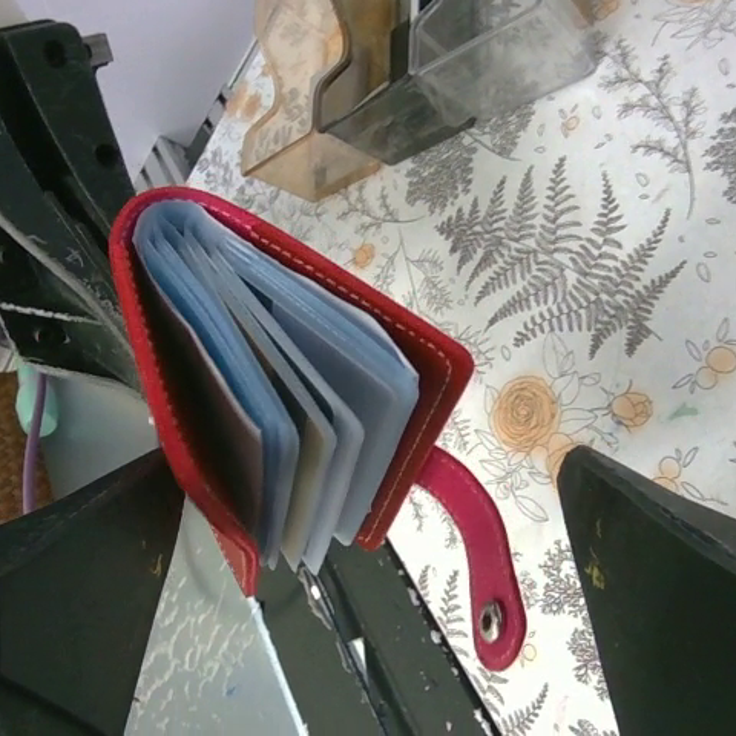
**Question:** how much do we shift the wrist sideways to center the fingers on the red folding leather card holder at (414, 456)
Reply in plain English.
**Answer:** My estimate is 1.0cm to the right.

**Question:** What is the depth gap between the gripper fingertips and the red folding leather card holder, along the approach direction only? Reply in plain English.
**Answer:** The red folding leather card holder is 0.5cm ahead.

